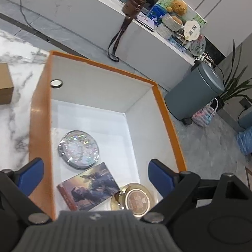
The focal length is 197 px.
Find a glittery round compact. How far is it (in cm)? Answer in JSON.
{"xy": [78, 149], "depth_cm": 32.6}
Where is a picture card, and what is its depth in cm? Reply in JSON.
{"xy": [90, 185], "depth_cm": 28.8}
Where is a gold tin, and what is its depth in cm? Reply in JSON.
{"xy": [135, 200], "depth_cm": 30.2}
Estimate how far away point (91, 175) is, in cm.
29.9
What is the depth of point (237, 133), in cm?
183.6
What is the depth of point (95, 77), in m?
0.332
